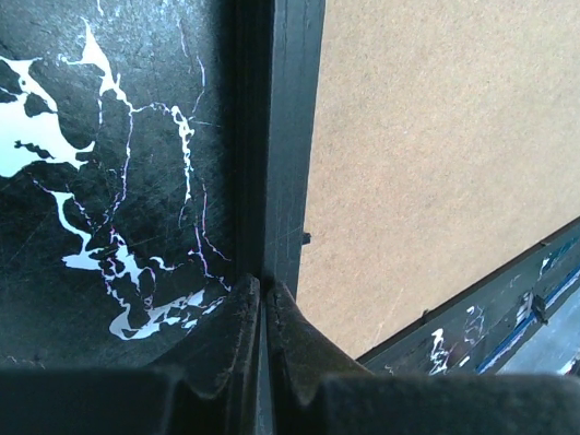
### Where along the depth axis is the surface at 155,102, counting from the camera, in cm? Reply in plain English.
Judging by eye, the surface at 155,102 is 10.9 cm from the camera.

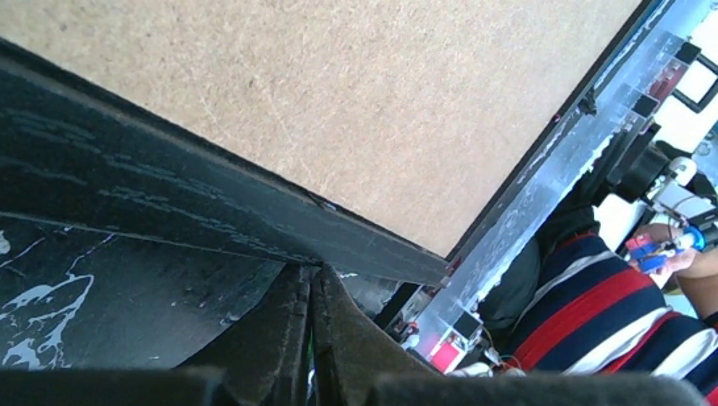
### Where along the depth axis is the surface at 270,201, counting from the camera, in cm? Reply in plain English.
Judging by eye, the surface at 270,201 is 11.1 cm from the camera.

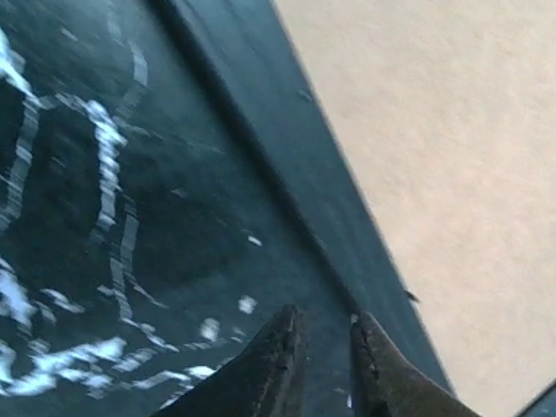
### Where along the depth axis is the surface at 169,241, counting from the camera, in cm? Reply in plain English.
Judging by eye, the surface at 169,241 is 14.5 cm from the camera.

